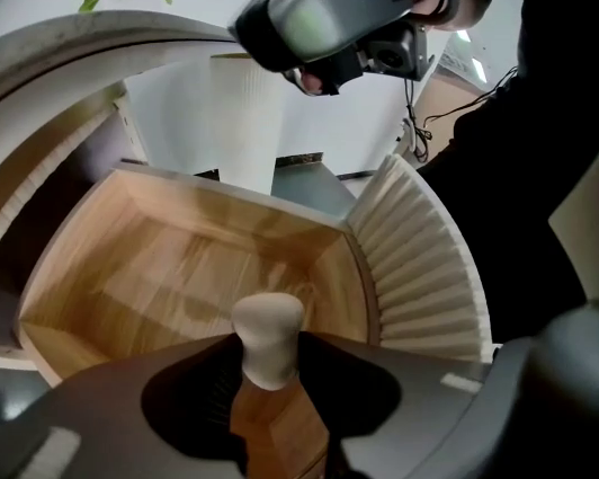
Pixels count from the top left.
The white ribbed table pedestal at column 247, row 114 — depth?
About 0.540m
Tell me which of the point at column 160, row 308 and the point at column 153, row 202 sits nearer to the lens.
The point at column 160, row 308
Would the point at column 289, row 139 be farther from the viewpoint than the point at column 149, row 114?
Yep
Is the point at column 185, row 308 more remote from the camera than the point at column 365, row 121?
Nope
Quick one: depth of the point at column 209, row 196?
About 0.154m
